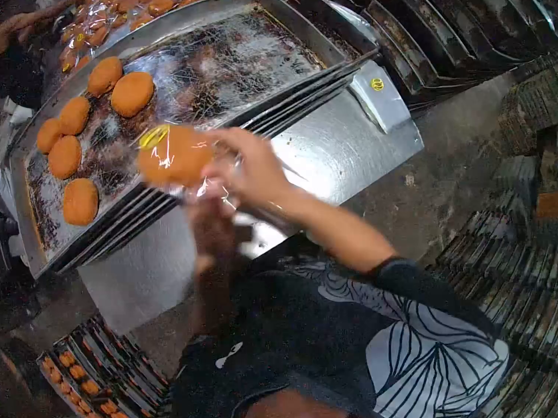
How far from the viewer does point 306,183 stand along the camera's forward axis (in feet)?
1.935

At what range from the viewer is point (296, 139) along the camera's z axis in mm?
582

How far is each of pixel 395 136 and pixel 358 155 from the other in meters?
0.154

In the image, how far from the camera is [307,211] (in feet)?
0.975

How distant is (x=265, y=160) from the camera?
0.854 ft

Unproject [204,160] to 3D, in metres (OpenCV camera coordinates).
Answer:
(-0.085, -0.056, 0.249)

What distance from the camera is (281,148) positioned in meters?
0.581

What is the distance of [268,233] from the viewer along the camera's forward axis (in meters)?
0.562

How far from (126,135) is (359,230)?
0.463m

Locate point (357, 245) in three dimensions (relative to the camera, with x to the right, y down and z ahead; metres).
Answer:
(0.117, 0.054, 0.324)

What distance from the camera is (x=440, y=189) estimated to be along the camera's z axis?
1.443m

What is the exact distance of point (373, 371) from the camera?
0.148 m

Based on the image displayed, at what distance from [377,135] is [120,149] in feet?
2.150

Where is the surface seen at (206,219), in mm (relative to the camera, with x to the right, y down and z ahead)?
(-85, 13, 260)

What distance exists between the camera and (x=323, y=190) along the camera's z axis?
23.21 inches
